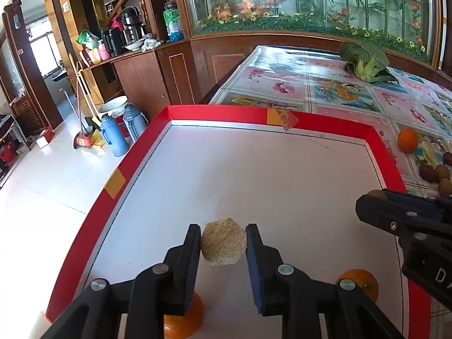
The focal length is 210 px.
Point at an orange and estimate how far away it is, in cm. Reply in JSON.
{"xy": [177, 327], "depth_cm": 8.4}
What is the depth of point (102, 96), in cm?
159.2
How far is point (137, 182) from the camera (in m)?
0.192
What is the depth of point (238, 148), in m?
0.212
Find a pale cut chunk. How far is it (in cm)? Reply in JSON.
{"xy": [222, 239], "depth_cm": 11.5}
